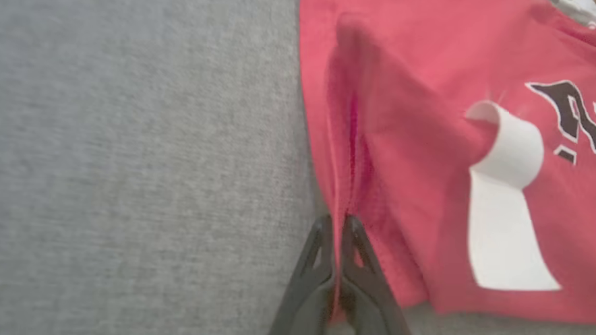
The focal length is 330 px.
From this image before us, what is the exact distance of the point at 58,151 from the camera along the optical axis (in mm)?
103

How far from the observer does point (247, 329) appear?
0.095 metres

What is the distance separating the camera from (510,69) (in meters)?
0.182

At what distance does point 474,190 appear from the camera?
94 millimetres

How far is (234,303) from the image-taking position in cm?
9.8

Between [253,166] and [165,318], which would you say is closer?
[165,318]

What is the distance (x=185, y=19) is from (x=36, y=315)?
4.37 inches

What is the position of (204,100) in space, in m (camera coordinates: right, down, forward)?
(-0.033, -0.023, 0.124)

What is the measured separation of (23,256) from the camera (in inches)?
3.52

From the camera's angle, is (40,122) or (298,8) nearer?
(40,122)

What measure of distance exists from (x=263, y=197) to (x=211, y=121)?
0.107ft

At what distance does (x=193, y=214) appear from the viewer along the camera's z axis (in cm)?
10.5

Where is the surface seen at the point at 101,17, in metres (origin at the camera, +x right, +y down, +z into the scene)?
(-0.070, -0.054, 0.128)

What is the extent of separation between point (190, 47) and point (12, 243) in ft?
0.278

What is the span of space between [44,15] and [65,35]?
0.43 inches

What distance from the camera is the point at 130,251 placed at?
0.096 m

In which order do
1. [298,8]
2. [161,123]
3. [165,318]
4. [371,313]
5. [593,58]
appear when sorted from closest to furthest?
[371,313]
[165,318]
[161,123]
[298,8]
[593,58]

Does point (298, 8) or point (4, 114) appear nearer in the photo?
point (4, 114)

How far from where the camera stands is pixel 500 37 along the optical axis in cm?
19.1

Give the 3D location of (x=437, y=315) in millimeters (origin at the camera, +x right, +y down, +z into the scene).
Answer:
(51, 55, 112)

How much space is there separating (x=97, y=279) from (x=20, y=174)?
3.7 cm

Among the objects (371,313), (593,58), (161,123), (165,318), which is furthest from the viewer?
(593,58)
